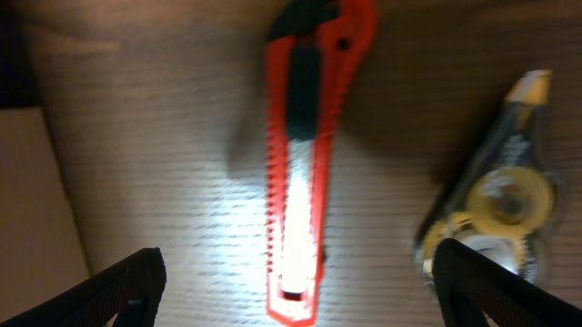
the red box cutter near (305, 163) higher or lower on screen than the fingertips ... higher
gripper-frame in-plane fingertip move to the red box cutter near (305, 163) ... right 0.3 in and up 0.8 in
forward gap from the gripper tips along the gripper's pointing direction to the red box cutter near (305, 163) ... 1.5 in
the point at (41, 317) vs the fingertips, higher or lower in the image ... lower
